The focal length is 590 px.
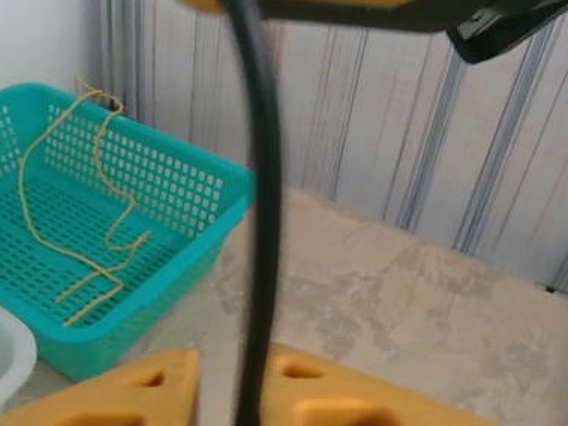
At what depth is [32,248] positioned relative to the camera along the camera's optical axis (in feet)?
1.954

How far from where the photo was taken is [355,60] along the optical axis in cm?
71.2

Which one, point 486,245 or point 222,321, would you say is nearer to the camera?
point 222,321

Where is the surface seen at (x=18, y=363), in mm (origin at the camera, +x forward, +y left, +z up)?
(370, 172, -98)

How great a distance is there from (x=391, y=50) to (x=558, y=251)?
0.300 metres

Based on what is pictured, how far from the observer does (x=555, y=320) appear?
636 mm

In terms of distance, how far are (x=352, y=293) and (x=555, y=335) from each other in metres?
0.198

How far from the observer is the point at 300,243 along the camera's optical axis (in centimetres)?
67.2

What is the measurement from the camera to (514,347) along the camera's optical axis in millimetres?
597

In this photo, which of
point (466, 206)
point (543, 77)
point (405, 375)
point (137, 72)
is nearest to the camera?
point (405, 375)

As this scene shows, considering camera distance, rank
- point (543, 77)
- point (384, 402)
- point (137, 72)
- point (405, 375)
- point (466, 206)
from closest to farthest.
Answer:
point (384, 402), point (405, 375), point (543, 77), point (466, 206), point (137, 72)

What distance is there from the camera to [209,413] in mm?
488

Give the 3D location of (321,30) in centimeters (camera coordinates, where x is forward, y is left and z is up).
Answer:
(71.1, -4.6, 22.4)

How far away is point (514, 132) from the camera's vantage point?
2.201ft

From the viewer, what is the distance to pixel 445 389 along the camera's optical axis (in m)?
0.545

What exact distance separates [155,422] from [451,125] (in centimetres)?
67.4

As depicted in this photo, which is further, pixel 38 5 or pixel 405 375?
pixel 38 5

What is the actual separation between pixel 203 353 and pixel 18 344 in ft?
0.617

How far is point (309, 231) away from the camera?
0.692 metres

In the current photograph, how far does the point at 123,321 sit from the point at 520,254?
51.1 centimetres

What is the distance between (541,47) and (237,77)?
1.233 ft

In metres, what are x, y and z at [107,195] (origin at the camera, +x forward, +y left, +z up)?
(0.665, 0.206, 0.020)

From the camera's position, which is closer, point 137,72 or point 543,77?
point 543,77
